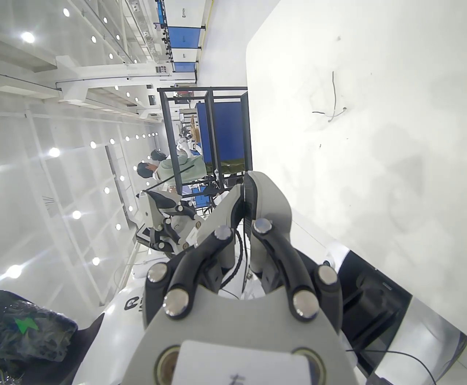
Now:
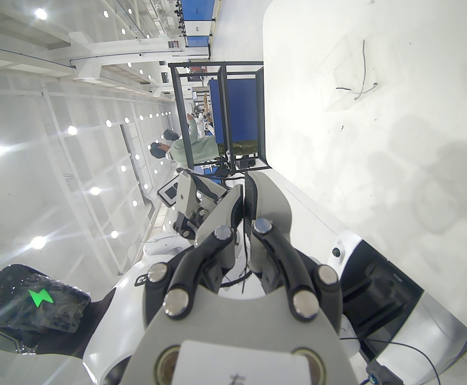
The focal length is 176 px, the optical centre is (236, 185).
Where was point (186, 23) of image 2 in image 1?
[173, 50]
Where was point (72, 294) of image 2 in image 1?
[58, 321]
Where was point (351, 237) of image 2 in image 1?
[339, 249]
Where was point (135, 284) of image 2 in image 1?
[125, 308]
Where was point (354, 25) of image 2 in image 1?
[324, 59]
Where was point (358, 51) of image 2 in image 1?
[328, 80]
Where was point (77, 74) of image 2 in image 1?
[62, 96]
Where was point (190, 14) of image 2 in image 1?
[177, 42]
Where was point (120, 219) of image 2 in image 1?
[102, 244]
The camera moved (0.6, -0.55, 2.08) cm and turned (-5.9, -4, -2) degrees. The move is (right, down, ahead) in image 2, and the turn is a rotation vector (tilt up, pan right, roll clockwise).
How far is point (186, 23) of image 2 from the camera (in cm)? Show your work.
In image 1: (173, 50)
Lens distortion: too large to triangulate
Depth by eye ≈ 408.2 cm
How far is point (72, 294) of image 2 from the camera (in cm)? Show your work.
In image 1: (58, 321)
Lens distortion: too large to triangulate
Depth by eye ≈ 39.1 cm
